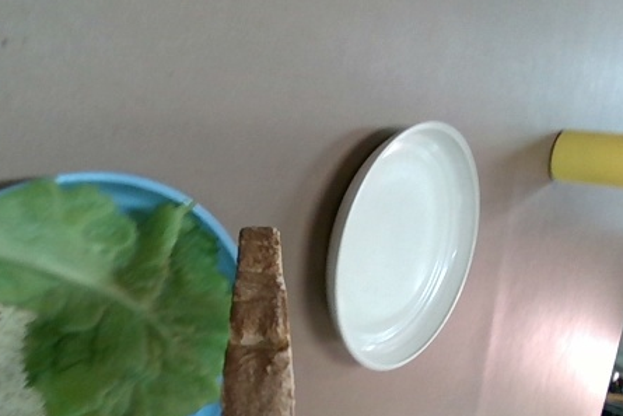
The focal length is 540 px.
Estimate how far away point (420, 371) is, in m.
0.557
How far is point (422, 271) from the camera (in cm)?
49.6
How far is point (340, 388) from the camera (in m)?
0.457
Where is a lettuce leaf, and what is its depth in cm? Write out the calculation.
Pixel: (129, 297)
Edge pixels: (25, 343), (201, 228)
Size in pixels = sqrt((201 - 25)**2 + (343 - 228)**2) = 210 px
Actual size ~ 9.7 cm
Depth = focal length * actual size / size in pixels = 540 * 9.7 / 210 = 24.9 cm
